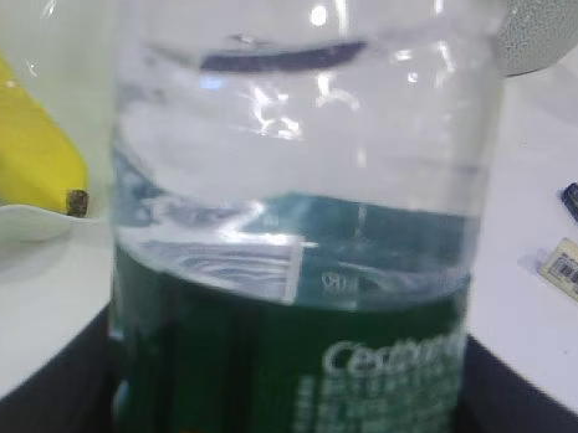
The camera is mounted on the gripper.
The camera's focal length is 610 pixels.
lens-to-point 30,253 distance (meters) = 0.258
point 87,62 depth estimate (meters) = 0.332
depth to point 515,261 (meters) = 0.340
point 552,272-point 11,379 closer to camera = point 11,379
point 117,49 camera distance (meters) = 0.332
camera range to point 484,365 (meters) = 0.090
